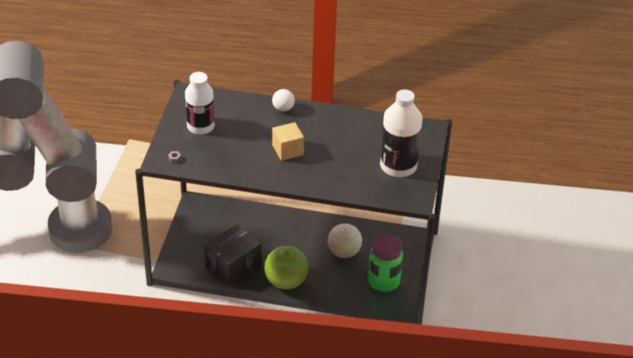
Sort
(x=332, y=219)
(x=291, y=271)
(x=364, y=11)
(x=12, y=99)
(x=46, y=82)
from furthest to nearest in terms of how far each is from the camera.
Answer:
(x=364, y=11) > (x=46, y=82) > (x=332, y=219) > (x=291, y=271) > (x=12, y=99)

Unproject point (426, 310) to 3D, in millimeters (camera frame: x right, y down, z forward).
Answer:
(209, 250, 2442)

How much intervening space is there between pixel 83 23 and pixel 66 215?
2.177 metres

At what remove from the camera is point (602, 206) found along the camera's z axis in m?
2.655

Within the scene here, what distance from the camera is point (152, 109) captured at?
422.7cm

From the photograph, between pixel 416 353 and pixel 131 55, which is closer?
pixel 416 353

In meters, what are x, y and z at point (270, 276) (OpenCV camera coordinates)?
(-0.086, 0.183, 2.420)

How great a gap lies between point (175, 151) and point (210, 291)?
0.313 meters

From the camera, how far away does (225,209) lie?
260.7 cm

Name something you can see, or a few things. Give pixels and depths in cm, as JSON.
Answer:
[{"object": "bottle", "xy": [199, 104], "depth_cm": 228.9}]

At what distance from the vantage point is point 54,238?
2.516 meters

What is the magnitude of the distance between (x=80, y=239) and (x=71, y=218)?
1.78 inches

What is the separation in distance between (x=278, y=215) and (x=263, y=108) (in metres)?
0.290

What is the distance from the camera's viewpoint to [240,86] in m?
4.321

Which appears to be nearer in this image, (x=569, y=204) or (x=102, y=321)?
(x=102, y=321)

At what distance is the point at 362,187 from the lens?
224.8 cm

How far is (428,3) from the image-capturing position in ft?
15.381

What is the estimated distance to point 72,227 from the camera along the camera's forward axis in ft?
8.235
